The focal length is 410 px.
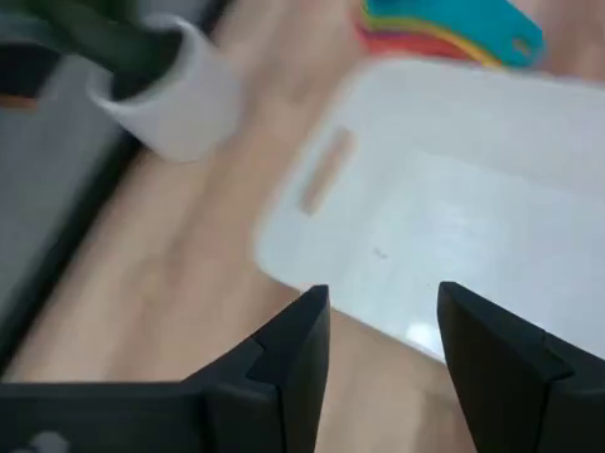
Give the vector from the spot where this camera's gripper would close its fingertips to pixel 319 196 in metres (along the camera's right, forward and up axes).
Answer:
(-0.011, 0.133, 0.038)

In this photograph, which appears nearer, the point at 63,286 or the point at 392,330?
the point at 392,330

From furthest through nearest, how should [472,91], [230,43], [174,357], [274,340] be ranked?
[230,43] > [174,357] > [472,91] > [274,340]

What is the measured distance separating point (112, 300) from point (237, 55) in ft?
0.859

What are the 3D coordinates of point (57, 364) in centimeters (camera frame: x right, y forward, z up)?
(-18.9, 33.4, -10.7)

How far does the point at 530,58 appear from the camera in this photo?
23.8 centimetres

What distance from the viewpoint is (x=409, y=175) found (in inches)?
10.89

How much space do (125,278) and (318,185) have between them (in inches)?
7.81

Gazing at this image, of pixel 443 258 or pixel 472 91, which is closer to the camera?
pixel 472 91

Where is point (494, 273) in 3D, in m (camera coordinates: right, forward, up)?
(0.111, 0.226, -0.027)

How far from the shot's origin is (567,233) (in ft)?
0.718

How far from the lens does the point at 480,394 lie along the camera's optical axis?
0.251 feet

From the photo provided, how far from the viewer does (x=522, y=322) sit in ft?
0.246

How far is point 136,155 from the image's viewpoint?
41.1 cm

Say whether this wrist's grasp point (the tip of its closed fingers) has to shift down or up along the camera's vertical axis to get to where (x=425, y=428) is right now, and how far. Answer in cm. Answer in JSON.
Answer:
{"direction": "down", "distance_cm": 8.6}

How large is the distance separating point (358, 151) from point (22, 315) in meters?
0.315

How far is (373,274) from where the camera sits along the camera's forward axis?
255 millimetres

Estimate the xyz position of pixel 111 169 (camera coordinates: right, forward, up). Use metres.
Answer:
(-0.175, 0.397, 0.053)

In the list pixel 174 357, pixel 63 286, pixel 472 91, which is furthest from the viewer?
pixel 63 286

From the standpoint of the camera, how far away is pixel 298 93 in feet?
1.194

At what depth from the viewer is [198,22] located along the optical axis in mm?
453

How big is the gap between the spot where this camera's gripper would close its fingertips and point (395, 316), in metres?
0.139

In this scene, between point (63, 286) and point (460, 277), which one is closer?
point (460, 277)

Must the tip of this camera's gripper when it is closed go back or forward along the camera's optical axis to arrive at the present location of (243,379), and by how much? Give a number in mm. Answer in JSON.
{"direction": "back", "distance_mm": 47}

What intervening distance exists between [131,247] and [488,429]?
338 millimetres

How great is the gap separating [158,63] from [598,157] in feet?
1.045

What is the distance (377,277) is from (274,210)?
0.276 ft
